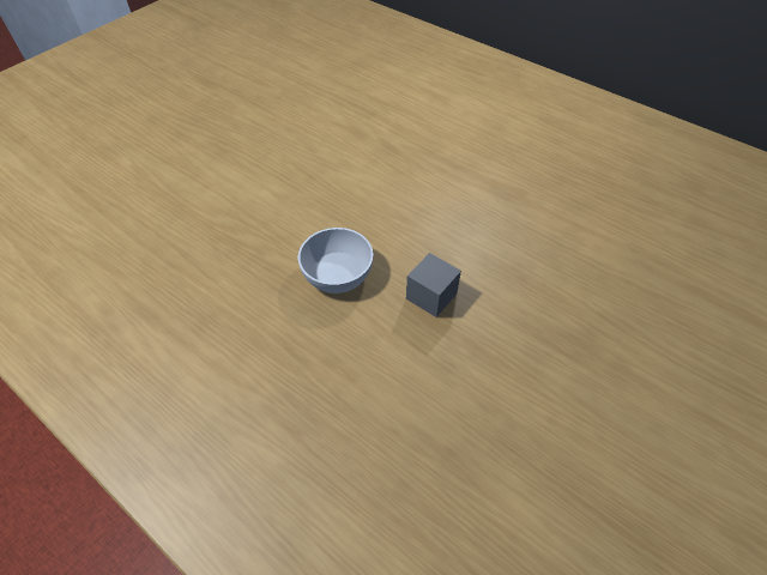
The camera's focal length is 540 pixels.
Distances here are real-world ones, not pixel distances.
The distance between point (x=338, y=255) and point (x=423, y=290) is 133 millimeters.
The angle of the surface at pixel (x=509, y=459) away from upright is 90°.
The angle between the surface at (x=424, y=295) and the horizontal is 89°.
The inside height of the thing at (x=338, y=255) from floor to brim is 31 millimeters.
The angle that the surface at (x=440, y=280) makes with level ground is 1°.
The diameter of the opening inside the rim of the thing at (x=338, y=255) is 84 millimeters.
